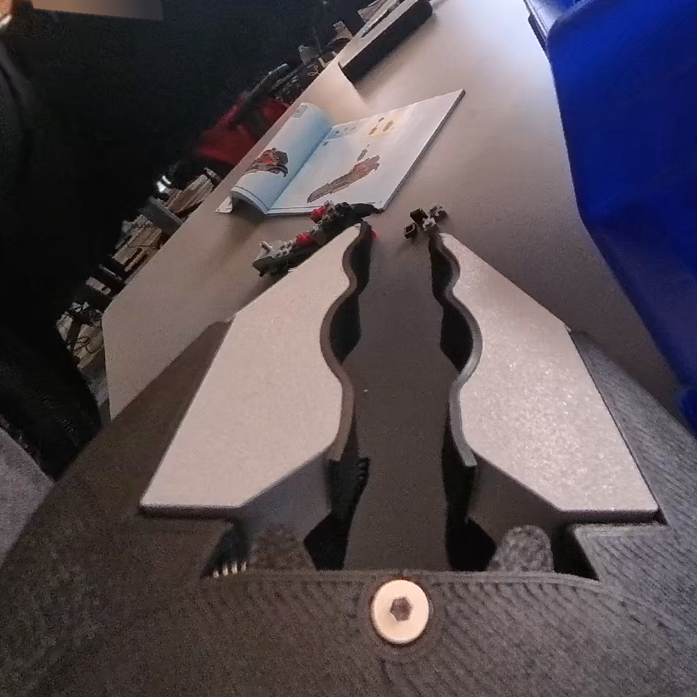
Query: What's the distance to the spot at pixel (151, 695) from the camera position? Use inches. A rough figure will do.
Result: 2 inches
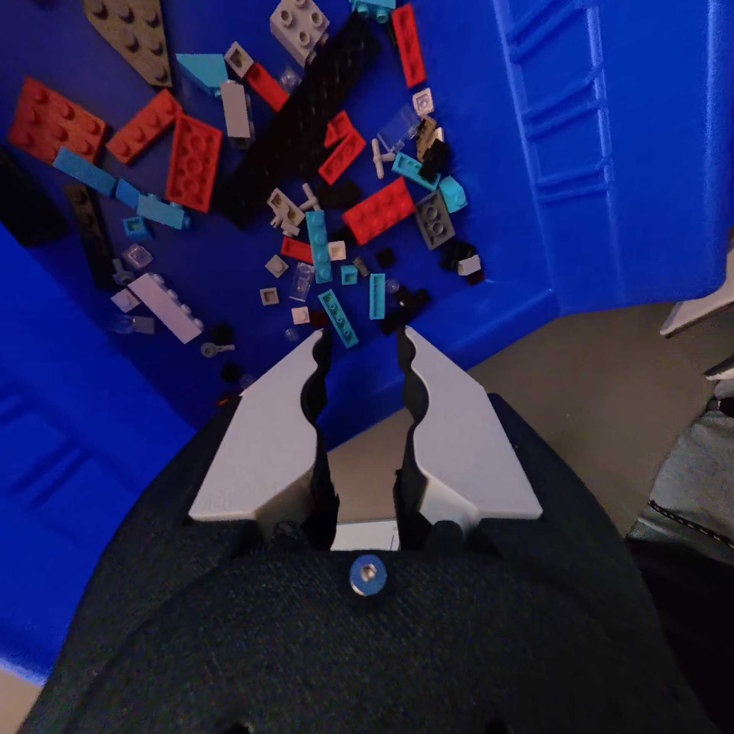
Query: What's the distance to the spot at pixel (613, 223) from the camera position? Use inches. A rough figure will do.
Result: 4 inches
